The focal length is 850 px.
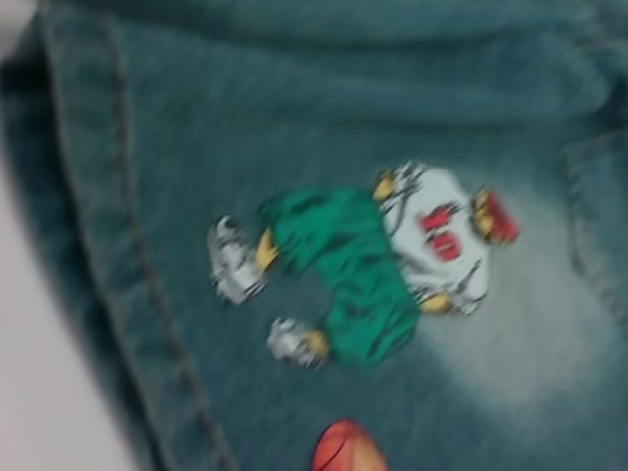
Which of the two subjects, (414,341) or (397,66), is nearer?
(414,341)

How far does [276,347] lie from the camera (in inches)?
9.13

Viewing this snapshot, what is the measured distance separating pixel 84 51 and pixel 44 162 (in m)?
0.03

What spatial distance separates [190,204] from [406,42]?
0.416 ft

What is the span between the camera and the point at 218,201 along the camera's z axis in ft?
0.78

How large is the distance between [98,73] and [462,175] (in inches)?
6.89

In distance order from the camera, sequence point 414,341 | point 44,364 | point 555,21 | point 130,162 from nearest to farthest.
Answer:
point 44,364, point 130,162, point 414,341, point 555,21

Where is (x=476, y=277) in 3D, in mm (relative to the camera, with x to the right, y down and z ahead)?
(60, 16, 318)

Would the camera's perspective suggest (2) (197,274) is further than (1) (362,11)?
No

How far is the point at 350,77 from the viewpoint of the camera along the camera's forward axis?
0.889 feet

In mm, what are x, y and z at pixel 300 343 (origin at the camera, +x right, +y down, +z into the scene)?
(-4, 30, 239)

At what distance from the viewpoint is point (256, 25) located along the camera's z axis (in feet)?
0.84

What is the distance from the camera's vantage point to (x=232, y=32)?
251 millimetres

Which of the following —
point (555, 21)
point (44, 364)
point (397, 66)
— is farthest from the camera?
point (555, 21)

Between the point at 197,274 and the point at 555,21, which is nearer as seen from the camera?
the point at 197,274

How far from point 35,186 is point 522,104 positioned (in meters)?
0.21

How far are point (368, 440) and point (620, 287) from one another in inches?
7.81

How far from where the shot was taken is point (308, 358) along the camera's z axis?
0.24 metres

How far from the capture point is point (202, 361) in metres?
0.21

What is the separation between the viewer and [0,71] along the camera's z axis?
0.20 metres

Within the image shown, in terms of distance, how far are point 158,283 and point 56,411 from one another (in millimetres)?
41

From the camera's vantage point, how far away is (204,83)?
22.7cm

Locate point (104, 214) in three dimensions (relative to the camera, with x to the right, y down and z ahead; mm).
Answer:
(-50, -5, 203)
